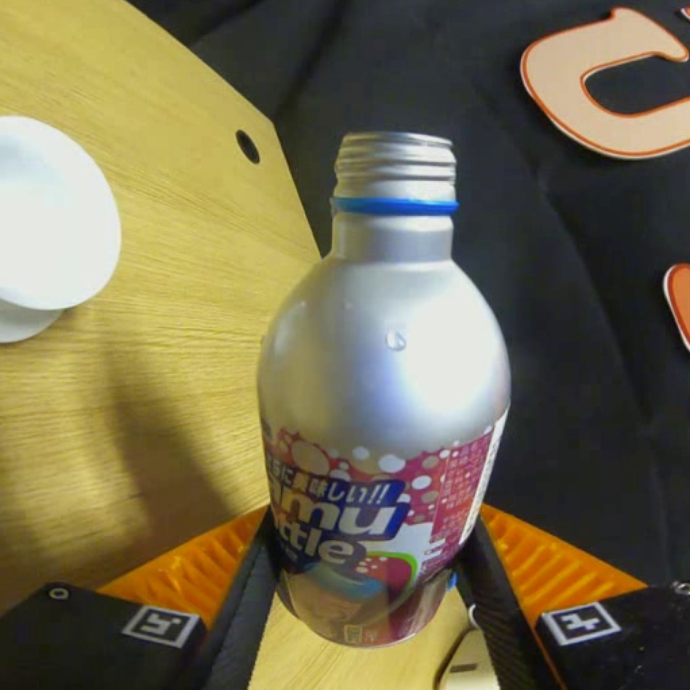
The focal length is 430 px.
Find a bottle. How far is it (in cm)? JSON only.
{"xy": [384, 351], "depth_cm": 7.9}
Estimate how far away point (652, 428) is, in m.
0.354
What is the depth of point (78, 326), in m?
0.178
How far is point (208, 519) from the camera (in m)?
0.193
